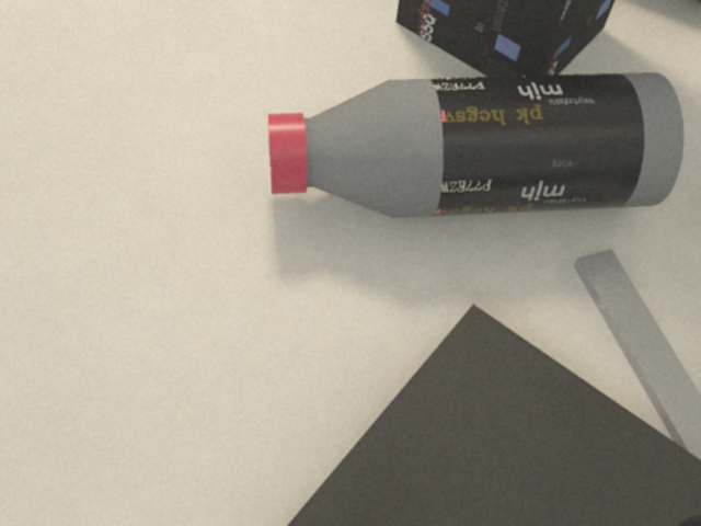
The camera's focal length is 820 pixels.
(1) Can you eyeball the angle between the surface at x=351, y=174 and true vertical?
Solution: 21°.
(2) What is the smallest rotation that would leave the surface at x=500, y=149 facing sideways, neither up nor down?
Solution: 47°.
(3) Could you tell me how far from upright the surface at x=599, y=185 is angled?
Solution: 12°.
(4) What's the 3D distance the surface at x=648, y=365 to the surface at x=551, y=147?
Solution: 8.5 cm.
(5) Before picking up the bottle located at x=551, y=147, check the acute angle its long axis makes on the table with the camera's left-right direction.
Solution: 6°.
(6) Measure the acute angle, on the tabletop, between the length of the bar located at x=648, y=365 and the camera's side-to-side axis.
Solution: 71°.
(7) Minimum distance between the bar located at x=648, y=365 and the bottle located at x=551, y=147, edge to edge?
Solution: 1.6 cm.
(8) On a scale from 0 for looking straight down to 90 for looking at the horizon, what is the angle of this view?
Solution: 33°.
